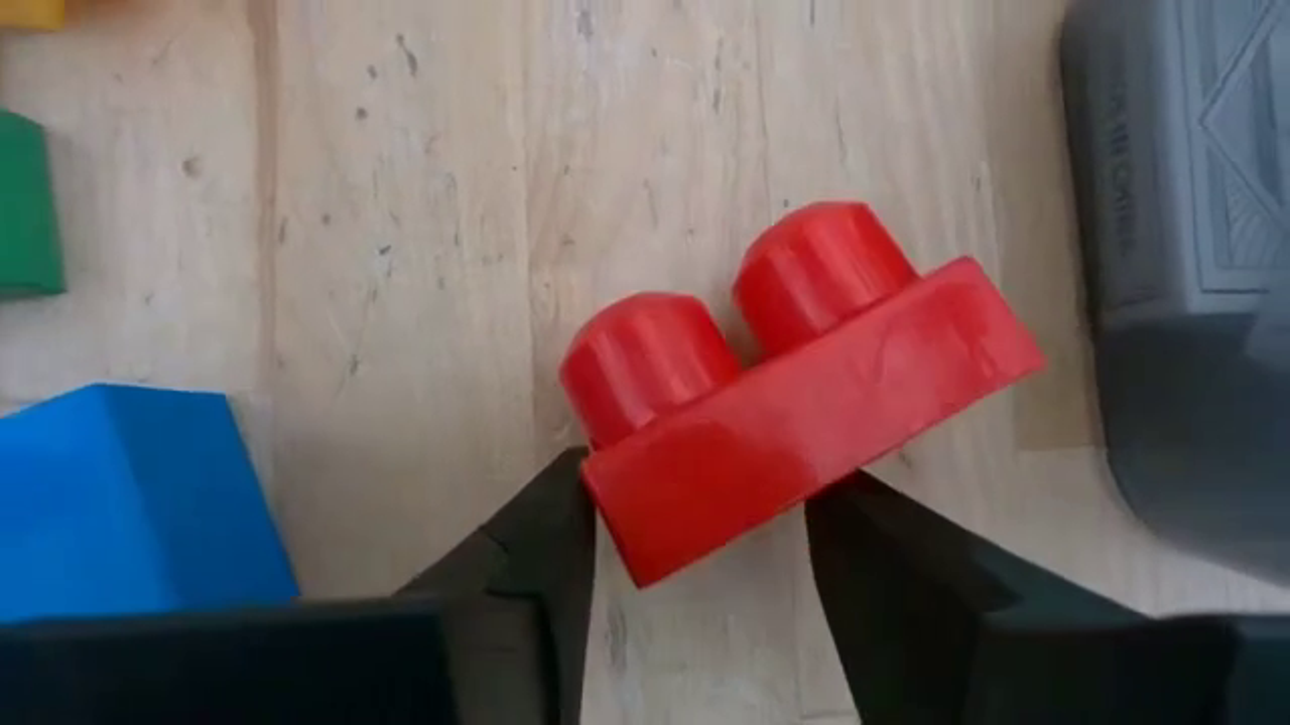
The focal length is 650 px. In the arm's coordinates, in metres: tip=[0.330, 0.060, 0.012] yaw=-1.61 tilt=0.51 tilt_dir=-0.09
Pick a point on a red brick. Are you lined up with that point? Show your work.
Red brick: at (809, 411)
Spot straight below the gripper: (711, 476)
Gap right in the picture ≈ 0.009 m
Gap up in the picture ≈ 0.008 m
Picture right, in the arm's axes = (cos(yaw), sin(yaw)) = (cos(-1.61), sin(-1.61)) = (-0.039, -0.999)
Picture up, in the arm's axes = (-sin(yaw), cos(yaw)) = (0.999, -0.039)
Move = gap right × picture right + gap up × picture up = 0.009 × (-0.039, -0.999) + 0.008 × (0.999, -0.039) = (0.008, -0.009) m
Goal = tip + move = (0.330, 0.060) + (0.008, -0.009) = (0.338, 0.051) m
Distance to move = √(0.008² + (-0.009)²) = 0.012 m
Lined up (within 0.02 m)? 0.012 < 0.02, so yes
